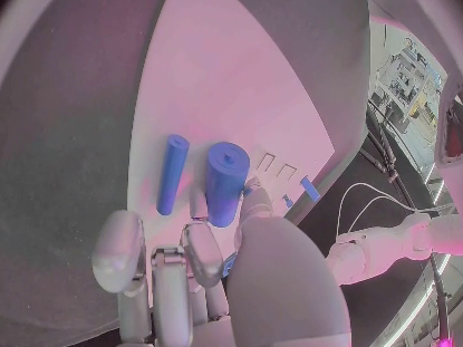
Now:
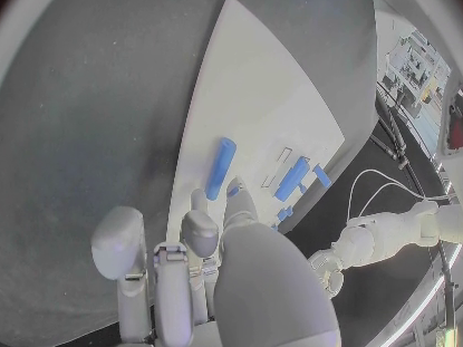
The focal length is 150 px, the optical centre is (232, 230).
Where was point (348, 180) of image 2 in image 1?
[337, 194]
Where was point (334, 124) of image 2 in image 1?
[323, 132]
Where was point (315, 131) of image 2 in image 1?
[302, 138]
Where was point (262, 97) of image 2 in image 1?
[235, 88]
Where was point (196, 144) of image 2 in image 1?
[150, 144]
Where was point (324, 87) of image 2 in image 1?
[312, 87]
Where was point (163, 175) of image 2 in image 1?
[115, 182]
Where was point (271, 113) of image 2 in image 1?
[248, 109]
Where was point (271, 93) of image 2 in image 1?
[247, 83]
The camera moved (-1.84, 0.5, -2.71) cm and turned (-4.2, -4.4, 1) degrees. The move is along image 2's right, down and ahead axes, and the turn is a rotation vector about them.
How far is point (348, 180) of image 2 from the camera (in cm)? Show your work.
Match in image 1: (337, 194)
Lens distortion: too large to triangulate
Depth ~ 61.9 cm
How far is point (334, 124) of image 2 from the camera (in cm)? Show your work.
Match in image 1: (323, 132)
Lens distortion: too large to triangulate
Depth ~ 20.8 cm
